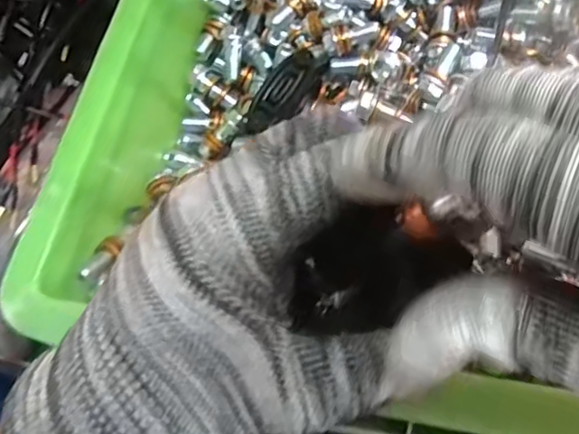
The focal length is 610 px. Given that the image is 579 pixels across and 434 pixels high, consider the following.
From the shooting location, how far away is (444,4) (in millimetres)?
294

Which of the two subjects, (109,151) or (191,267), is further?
(109,151)

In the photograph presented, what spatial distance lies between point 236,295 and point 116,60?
16.1 cm

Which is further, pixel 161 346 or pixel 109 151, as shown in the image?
pixel 109 151

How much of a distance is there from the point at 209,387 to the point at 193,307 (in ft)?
0.070

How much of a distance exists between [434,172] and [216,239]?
0.063 m

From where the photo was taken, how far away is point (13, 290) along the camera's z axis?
10.52 inches

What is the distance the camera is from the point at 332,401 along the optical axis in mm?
183

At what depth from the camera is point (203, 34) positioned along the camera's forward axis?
1.111 ft

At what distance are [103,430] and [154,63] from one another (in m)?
0.182

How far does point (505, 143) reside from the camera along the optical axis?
13.6 centimetres

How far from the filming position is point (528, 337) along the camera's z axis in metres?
0.138

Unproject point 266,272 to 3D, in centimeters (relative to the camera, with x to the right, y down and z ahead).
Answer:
(-0.5, 1.4, 17.7)

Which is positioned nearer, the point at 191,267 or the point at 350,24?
the point at 191,267

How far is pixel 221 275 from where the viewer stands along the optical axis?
0.568ft

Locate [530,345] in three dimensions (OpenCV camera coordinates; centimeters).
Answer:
(5.5, 2.9, 13.9)

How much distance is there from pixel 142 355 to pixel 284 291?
0.127 ft

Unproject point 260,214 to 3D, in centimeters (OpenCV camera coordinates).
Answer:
(-0.6, -0.2, 17.3)

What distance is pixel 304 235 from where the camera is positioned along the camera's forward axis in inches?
7.00

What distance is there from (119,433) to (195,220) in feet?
0.185

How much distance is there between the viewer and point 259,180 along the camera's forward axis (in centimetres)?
17.9
